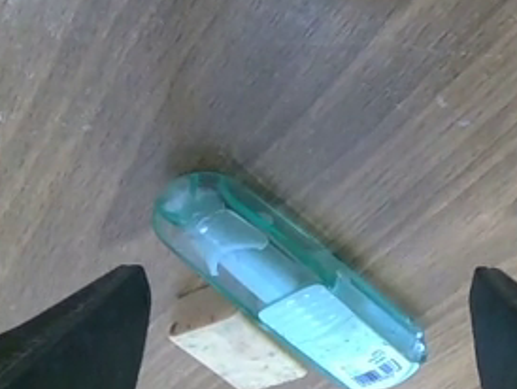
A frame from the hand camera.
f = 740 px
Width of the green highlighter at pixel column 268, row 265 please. Around 24 millimeters across.
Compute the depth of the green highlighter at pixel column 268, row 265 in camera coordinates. 163 millimeters, roughly.
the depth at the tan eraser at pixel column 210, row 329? 180 millimeters from the camera.
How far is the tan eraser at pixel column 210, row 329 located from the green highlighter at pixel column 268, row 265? Somewhere around 29 millimeters.
